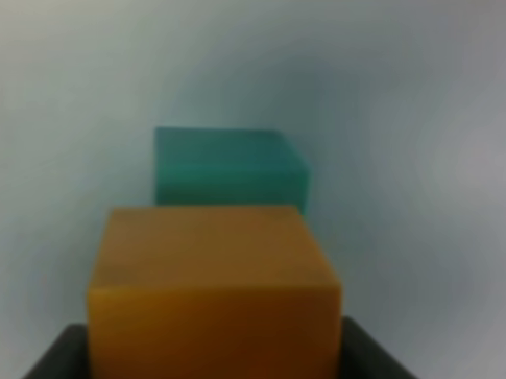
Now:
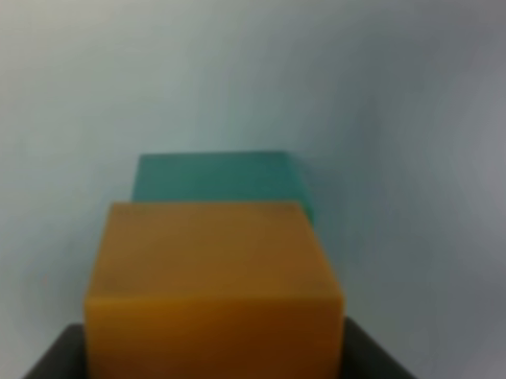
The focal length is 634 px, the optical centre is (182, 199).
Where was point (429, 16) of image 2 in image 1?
[397, 22]
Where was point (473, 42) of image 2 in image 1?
[429, 47]
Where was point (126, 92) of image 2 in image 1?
[148, 62]
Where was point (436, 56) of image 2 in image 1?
[400, 56]
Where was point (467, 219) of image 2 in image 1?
[414, 194]
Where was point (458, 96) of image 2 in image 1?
[415, 91]
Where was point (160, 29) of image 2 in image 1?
[181, 12]
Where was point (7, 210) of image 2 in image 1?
[33, 157]
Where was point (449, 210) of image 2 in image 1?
[400, 185]
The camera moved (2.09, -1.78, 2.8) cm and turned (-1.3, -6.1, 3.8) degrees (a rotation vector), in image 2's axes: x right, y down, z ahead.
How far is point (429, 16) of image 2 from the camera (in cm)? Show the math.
In image 1: (397, 22)
Lens distortion: small
Without the rotation = (397, 22) rotated by (1.3, 6.1, -3.8) degrees = (464, -18)
Shift in x = 464 − 429 = 35 px
Pixels from centre = 464 − 182 = 282 px
Depth = (focal length × move right − pixels from centre × move ahead) / shift = (634 × 2.09 − 282 × 2.8) / 35 = (1325.06 − 789.6) / 35 = 535.46 / 35 = 15.3 cm
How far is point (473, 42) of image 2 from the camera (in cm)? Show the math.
In image 1: (429, 47)
Lens distortion: small
Without the rotation = (429, 47) rotated by (1.3, 6.1, -3.8) degrees = (500, 5)
Shift in y = 5 − 42 = -37 px
Pixels from centre = 5 − 199 = -194 px
Depth = (focal length × move down − pixels from centre × move ahead) / shift = (634 × (-1.78) − (-194) × 2.8) / (-37) = (-1128.52 − (-543.2)) / (-37) = -585.32 / (-37) = 15.8 cm
